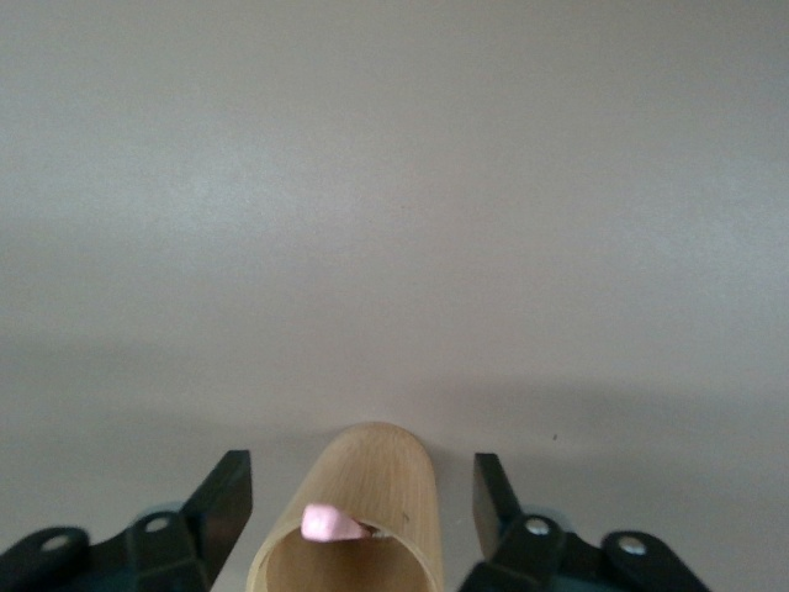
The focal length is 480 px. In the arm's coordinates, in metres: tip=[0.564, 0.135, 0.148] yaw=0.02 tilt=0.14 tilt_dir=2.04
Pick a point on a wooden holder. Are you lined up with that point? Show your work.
Wooden holder: at (374, 474)
Where the gripper would land: (366, 471)
Error right in the image ≈ -0.005 m
Error up in the image ≈ -0.027 m
Image right, in the arm's axes = (cos(yaw), sin(yaw)) = (cos(0.02), sin(0.02)) = (1.000, 0.020)
Image up, in the arm's axes = (-sin(yaw), cos(yaw)) = (-0.020, 1.000)
Move = error right × image right + error up × image up = -0.005 × (1.000, 0.020) + (-0.027) × (-0.020, 1.000) = (-0.004, -0.027) m
Goal = tip + move = (0.564, 0.135) + (-0.004, -0.027) = (0.560, 0.108) m
Distance to move = √((-0.004)² + (-0.027)²) = 0.027 m
Lined up (within 0.02 m)? 0.027 ≥ 0.02, so no
